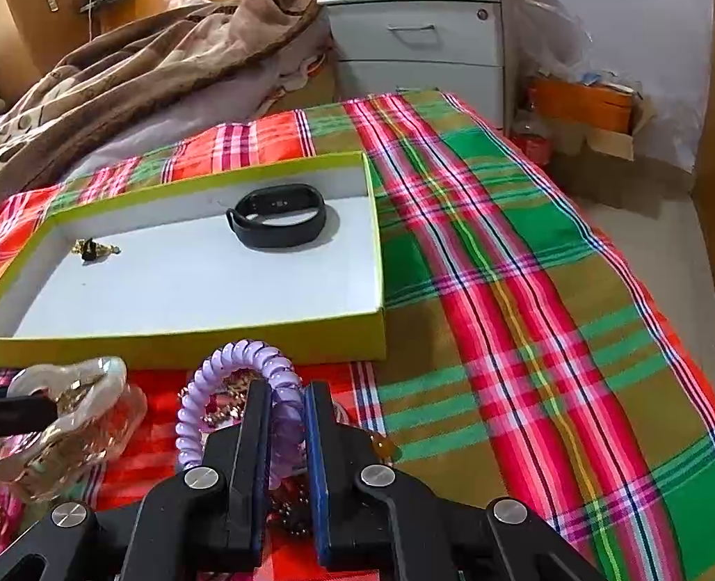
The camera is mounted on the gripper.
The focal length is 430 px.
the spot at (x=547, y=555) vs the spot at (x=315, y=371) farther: The spot at (x=315, y=371).
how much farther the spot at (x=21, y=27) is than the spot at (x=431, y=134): 85.7 cm.
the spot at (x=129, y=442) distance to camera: 17.9 cm.
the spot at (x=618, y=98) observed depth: 86.4 cm.
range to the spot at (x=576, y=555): 5.8 cm.
